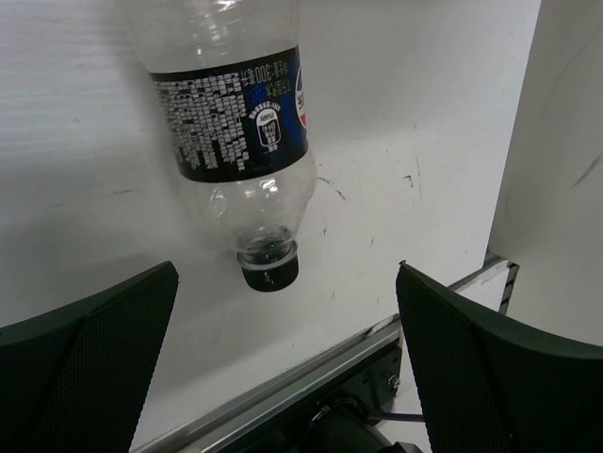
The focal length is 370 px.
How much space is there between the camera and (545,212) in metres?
0.408

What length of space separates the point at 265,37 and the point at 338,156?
0.112 meters

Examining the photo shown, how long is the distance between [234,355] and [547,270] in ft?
1.242

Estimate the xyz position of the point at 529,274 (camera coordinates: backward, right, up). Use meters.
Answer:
(-0.442, 0.276, -0.051)

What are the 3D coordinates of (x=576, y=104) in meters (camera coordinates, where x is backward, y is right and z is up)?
(-0.358, 0.269, 0.125)

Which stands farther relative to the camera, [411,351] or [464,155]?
[464,155]

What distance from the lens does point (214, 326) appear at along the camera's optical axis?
222mm

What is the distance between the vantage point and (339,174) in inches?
9.38

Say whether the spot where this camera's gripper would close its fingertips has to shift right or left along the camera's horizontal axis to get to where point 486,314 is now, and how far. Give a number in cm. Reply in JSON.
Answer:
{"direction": "right", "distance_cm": 5.4}

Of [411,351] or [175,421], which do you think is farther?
[175,421]

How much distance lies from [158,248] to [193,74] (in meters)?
0.094

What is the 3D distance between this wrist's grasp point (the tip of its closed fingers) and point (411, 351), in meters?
0.056

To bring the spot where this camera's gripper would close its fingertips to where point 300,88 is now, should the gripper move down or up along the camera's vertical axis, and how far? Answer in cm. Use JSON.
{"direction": "up", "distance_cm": 7.4}

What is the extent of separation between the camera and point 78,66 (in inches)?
5.53

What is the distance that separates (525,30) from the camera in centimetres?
30.6

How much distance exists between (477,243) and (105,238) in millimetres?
347

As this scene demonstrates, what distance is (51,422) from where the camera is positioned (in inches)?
3.07

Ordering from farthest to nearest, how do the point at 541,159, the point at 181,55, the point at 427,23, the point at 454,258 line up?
the point at 541,159 → the point at 454,258 → the point at 427,23 → the point at 181,55

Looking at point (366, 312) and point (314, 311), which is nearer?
point (314, 311)

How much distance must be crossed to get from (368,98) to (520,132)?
0.267 meters

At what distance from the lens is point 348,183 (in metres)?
0.246

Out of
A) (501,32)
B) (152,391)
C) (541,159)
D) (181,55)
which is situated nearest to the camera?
(181,55)

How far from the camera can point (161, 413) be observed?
0.221 meters

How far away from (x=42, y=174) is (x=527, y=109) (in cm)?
44.0

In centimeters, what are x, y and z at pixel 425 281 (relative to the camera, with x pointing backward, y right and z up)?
(-12.4, 4.2, -1.7)

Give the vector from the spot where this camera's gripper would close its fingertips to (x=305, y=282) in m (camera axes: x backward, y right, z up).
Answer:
(-0.106, 0.009, -0.018)

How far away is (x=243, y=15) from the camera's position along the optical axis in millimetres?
124
